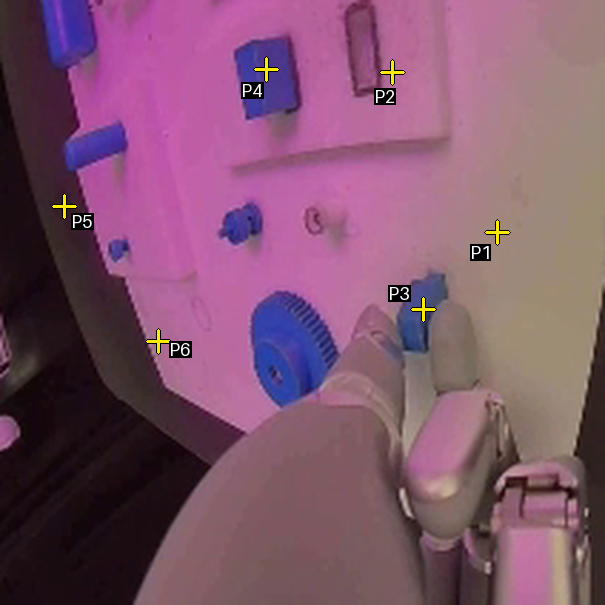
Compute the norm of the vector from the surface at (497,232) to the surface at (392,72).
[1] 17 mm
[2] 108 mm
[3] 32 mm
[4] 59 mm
[4] 59 mm
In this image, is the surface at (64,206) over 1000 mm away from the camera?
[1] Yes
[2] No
[2] No
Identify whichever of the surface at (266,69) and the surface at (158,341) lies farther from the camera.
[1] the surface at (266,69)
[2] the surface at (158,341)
[2] the surface at (158,341)
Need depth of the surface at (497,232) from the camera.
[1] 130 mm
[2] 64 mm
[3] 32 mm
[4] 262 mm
[1] 130 mm
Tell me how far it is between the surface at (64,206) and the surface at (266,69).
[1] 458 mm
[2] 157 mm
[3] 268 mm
[1] 458 mm
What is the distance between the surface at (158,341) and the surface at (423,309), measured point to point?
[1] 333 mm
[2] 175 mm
[1] 333 mm
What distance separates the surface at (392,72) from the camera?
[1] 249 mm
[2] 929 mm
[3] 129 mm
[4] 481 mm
[3] 129 mm
